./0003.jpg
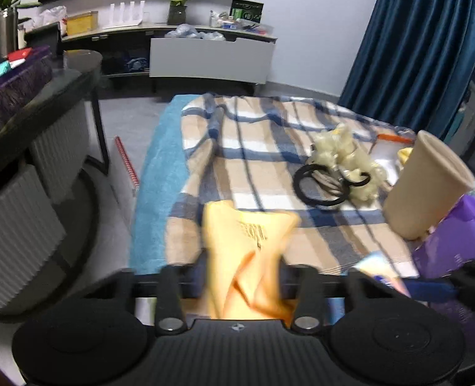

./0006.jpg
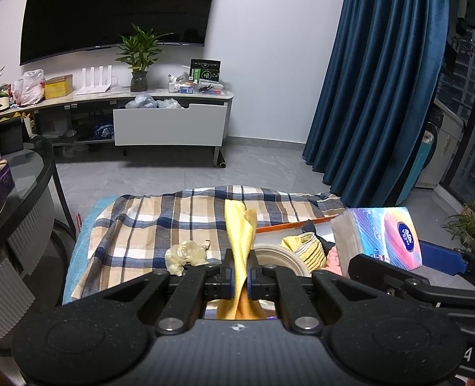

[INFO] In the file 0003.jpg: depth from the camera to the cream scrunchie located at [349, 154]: 24.2 cm
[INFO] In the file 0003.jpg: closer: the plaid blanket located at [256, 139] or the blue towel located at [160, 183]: The blue towel
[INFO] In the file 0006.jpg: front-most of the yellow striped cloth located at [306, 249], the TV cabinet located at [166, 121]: The yellow striped cloth
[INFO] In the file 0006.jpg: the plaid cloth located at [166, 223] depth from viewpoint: 41.6 cm
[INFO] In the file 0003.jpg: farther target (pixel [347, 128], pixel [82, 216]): Pixel [82, 216]
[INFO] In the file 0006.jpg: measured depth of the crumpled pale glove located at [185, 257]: 31.0 cm
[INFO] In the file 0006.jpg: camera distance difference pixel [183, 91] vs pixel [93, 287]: 91.9 cm
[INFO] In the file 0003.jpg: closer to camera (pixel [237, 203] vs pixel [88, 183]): Pixel [237, 203]
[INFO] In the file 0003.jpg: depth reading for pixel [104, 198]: 65.1 cm
